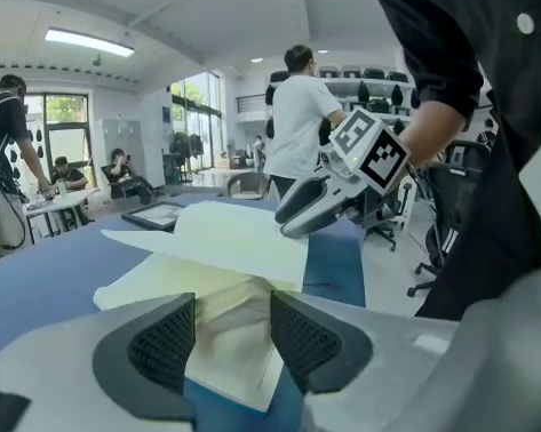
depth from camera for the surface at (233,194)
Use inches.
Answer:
91.2 in.
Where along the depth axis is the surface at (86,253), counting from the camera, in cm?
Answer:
I'd estimate 20.9 cm.
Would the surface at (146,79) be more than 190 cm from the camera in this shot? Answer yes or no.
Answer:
yes
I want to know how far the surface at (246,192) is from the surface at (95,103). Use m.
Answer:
It comes to 3.799 m.
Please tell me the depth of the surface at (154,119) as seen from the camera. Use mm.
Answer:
Around 3652 mm.
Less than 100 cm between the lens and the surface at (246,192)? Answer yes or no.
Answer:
no
